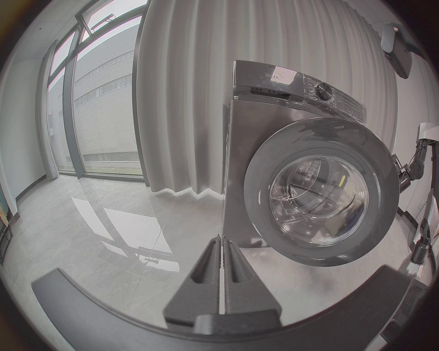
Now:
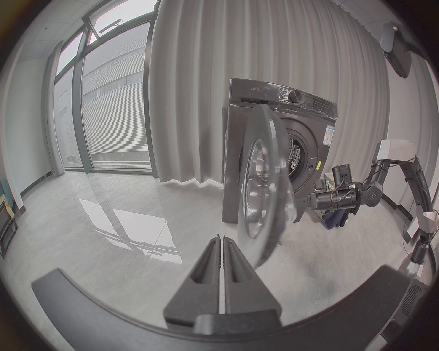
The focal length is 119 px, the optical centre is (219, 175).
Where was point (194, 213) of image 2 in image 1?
[188, 234]
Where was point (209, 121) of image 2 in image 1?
[207, 122]
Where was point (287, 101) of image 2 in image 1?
[314, 96]
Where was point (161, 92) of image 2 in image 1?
[151, 89]
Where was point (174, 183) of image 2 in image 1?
[168, 193]
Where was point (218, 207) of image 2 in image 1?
[217, 225]
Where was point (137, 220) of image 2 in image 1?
[124, 240]
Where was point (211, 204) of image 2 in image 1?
[209, 222]
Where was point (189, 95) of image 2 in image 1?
[183, 91]
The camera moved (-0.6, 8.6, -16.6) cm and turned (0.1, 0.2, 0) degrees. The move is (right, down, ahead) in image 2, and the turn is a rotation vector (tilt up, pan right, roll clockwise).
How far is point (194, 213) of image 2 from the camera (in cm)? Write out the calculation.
Match in image 1: (188, 234)
Lens distortion: too large to triangulate
Depth ~ 86.8 cm
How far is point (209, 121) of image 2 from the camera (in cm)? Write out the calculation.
Match in image 1: (207, 122)
Lens distortion: small
With the camera's turn undone = (207, 122) rotated by (-0.1, -0.2, 0) degrees = (207, 122)
Disparity in x = 207 - 209 = -2 px, too small to triangulate
Depth ~ 100.0 cm
